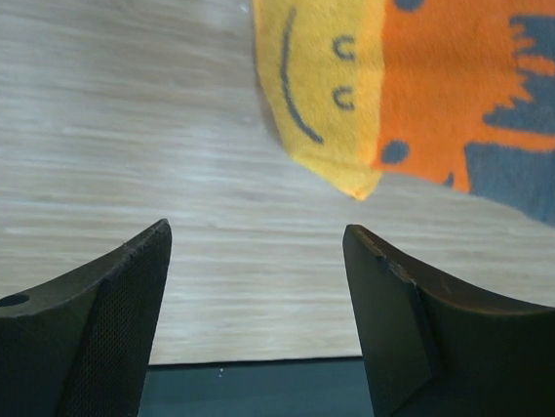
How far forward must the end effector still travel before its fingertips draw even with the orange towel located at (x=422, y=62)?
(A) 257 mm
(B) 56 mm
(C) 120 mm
C
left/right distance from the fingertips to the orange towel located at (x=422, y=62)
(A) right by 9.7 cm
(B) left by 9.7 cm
A
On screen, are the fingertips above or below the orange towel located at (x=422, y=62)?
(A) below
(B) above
A
